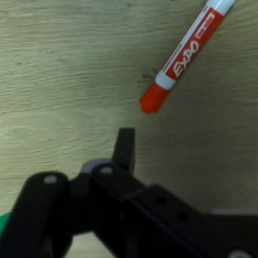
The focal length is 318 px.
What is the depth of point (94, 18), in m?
0.260
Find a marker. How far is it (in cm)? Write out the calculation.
Location: (188, 52)
Edge pixels: (177, 44), (194, 57)
Size in pixels = √((194 − 177)² + (57 − 44)²) = 21 px
True size ≈ 1.8 cm
Distance = focal length × true size ÷ size in pixels = 318 × 1.8 ÷ 21 = 27.3 cm
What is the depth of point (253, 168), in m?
0.316
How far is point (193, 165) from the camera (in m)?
0.313
